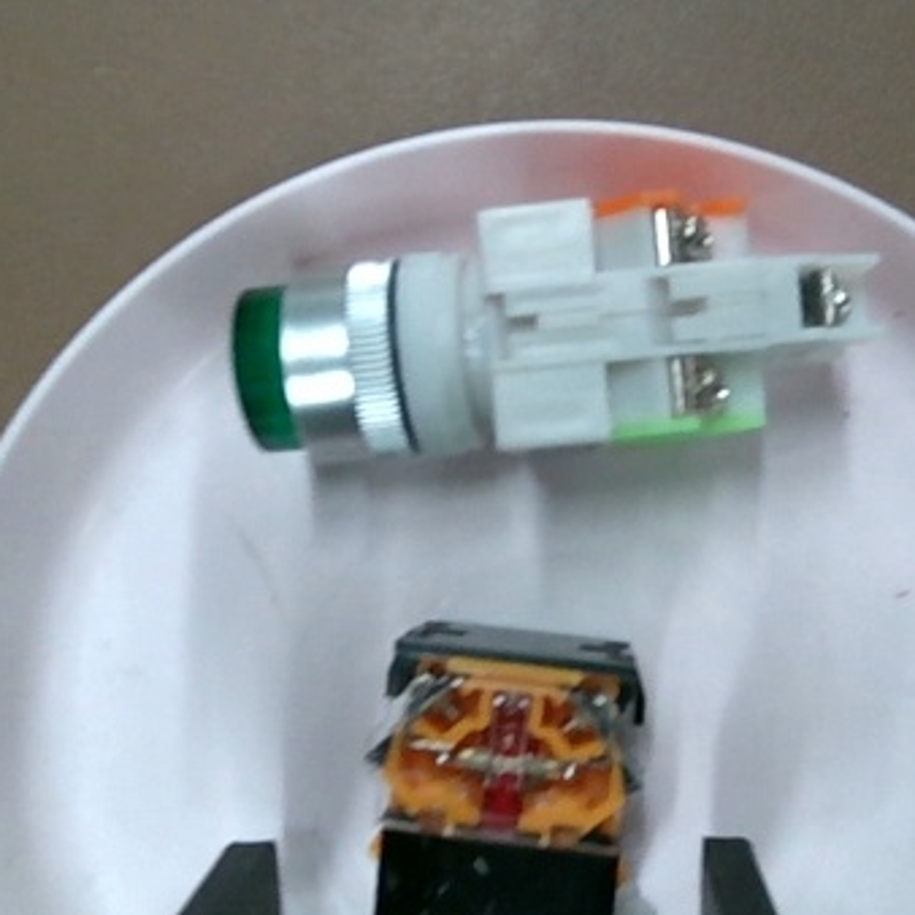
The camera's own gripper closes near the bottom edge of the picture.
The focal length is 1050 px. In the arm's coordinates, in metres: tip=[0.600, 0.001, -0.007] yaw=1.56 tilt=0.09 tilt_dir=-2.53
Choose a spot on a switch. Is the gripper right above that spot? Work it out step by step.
Switch: pixel (510, 778)
Where the gripper would land: (492, 887)
Gap right in the picture ≈ 0.006 m
Gap up in the picture ≈ 0.024 m
Picture right, in the arm's axes = (cos(yaw), sin(yaw)) = (cos(1.56), sin(1.56)) = (0.011, 1.000)
Picture up, in the arm's axes = (-sin(yaw), cos(yaw)) = (-1.000, 0.011)
Move = gap right × picture right + gap up × picture up = 0.006 × (0.011, 1.000) + 0.024 × (-1.000, 0.011) = (-0.024, 0.006) m
Target = tip + move = (0.600, 0.001) + (-0.024, 0.006) = (0.576, 0.007) m
Length of the move = √((-0.024)² + 0.006²) = 0.025 m
Lined up (within 0.02 m)? 0.025 ≥ 0.02, so no
